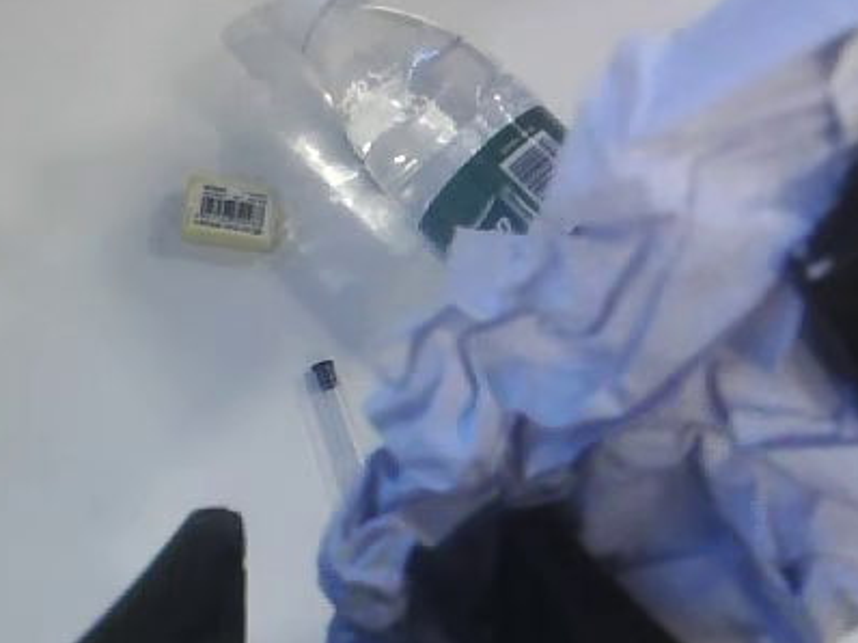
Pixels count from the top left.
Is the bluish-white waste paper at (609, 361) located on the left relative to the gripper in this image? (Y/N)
N

